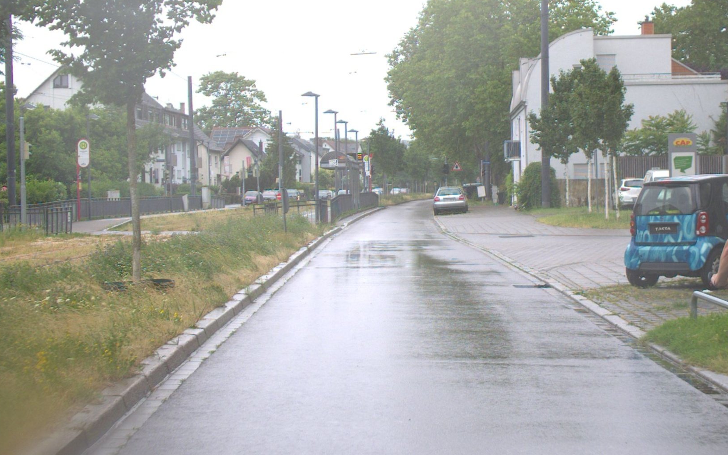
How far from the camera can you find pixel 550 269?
84.8ft

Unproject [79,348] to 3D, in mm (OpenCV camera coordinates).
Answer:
(-2150, 911, 11570)

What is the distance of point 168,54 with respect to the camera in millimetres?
17475

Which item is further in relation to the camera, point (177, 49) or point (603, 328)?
point (177, 49)

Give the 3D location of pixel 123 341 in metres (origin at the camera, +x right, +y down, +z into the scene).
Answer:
(-1.78, 0.83, 11.28)

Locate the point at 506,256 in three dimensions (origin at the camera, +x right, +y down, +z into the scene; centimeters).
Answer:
(291, 60, 3102)

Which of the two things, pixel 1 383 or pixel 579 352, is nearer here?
pixel 1 383

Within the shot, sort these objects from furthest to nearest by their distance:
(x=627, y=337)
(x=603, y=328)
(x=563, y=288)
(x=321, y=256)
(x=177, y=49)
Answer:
(x=321, y=256) > (x=563, y=288) > (x=177, y=49) > (x=603, y=328) > (x=627, y=337)

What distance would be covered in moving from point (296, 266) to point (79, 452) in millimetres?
17645

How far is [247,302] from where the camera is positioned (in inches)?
705

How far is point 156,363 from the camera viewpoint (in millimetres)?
11758

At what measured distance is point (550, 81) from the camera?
260 ft

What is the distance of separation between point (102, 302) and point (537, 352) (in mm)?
4422

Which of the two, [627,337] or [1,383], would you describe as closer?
[1,383]

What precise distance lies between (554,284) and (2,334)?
12.7 m

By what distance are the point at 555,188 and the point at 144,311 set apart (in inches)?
2427

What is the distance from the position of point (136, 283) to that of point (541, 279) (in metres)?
8.43

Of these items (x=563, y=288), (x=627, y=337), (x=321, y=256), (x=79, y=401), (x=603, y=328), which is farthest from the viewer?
(x=321, y=256)

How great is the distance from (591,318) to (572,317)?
0.51 metres

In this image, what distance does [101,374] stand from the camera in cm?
1076

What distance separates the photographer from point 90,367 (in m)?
11.2

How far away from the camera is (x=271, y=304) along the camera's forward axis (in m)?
18.6

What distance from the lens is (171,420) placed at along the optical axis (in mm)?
9812
